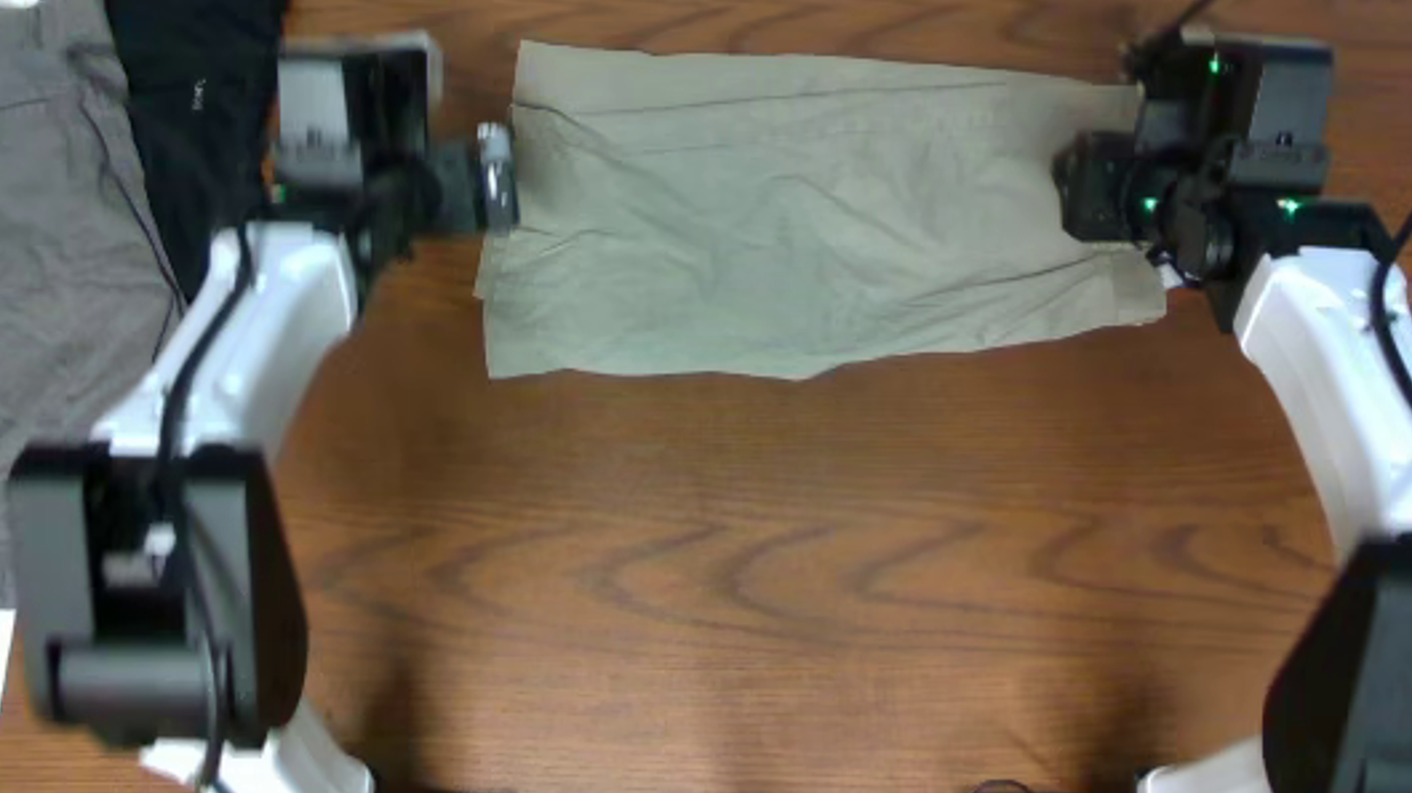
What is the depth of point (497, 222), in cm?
81.9
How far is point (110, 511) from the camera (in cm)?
49.2
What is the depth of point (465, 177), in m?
0.792
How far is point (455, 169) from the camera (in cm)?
79.1
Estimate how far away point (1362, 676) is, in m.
0.439
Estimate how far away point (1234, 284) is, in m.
0.599
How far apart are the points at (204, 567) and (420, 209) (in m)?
0.361
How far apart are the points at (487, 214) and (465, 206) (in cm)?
2.3
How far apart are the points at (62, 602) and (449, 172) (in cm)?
40.8
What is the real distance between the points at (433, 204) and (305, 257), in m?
0.208
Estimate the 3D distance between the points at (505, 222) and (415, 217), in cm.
7.2
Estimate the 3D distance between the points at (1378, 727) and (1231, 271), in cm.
24.2
